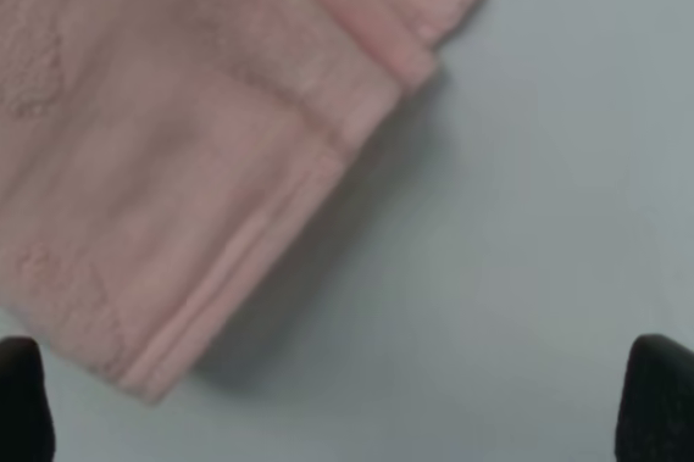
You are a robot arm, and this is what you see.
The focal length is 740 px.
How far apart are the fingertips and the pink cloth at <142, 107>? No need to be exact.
8 cm

